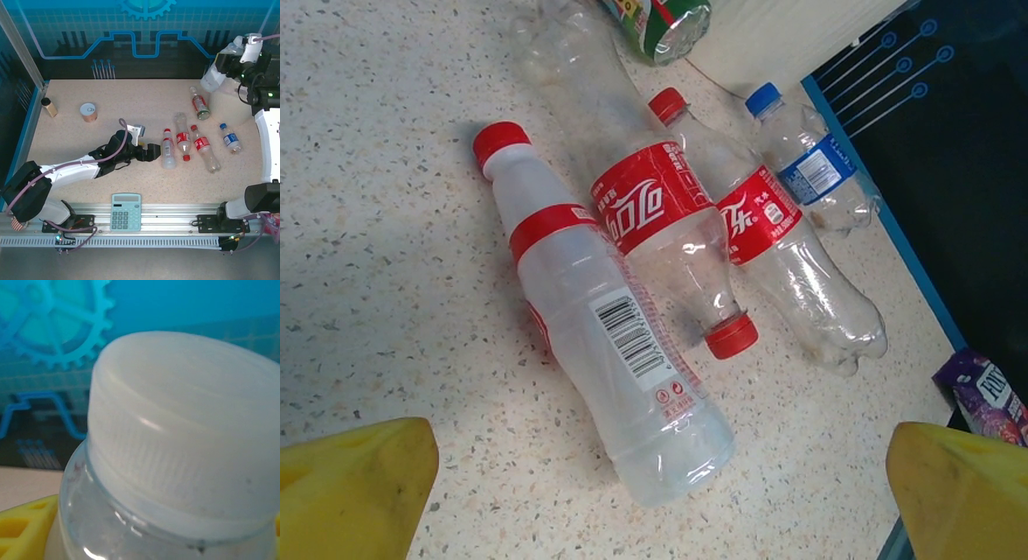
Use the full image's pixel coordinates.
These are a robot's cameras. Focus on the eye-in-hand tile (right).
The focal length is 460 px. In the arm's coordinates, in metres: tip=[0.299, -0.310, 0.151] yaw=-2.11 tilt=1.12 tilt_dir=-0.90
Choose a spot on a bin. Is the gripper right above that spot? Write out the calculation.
Bin: pixel (782, 35)
Going straight down, the gripper lands at: (468, 491)
Offset right in the picture ≈ 0.163 m
Offset up in the picture ≈ 0.361 m
Picture right, in the arm's axes = (cos(yaw), sin(yaw)) = (cos(-2.11), sin(-2.11)) = (-0.513, -0.858)
Picture up, in the arm's axes = (-sin(yaw), cos(yaw)) = (0.858, -0.513)
Move = offset right · picture right + offset up · picture up = 0.163 · (-0.513, -0.858) + 0.361 · (0.858, -0.513) = (0.226, -0.325) m
New position = tip + move = (0.299, -0.310) + (0.226, -0.325) = (0.525, -0.635) m
Distance to move = √(0.226² + (-0.325)²) = 0.396 m
Lined up (within 0.02 m)? 0.396 ≥ 0.02, so no
